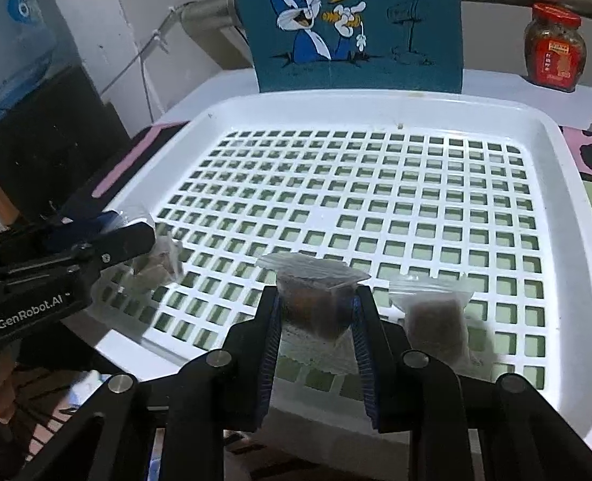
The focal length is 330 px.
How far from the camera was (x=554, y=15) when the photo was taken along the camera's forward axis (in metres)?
0.213

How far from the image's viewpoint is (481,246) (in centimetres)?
15.9

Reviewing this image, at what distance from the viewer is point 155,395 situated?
71 millimetres

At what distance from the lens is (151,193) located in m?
0.249

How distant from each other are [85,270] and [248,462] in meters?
0.116

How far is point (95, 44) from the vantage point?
39.0 centimetres

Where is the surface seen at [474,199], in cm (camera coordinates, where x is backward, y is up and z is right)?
(-18.2, 2.4, 11.0)

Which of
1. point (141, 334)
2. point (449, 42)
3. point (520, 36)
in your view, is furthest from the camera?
point (520, 36)

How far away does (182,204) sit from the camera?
24.5cm

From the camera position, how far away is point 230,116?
30.7 cm

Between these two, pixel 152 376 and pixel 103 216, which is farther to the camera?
pixel 103 216

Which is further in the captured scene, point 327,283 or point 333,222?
point 333,222

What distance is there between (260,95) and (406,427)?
0.298m

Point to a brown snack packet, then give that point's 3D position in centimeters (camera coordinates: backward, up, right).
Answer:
(312, 300), at (-11.0, -2.0, 0.5)

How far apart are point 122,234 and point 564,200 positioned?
0.821 feet

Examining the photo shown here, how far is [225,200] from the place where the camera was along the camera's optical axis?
235 mm

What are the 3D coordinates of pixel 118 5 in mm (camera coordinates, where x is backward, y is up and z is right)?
(-327, 322, -260)

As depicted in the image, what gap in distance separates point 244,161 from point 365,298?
0.191 meters
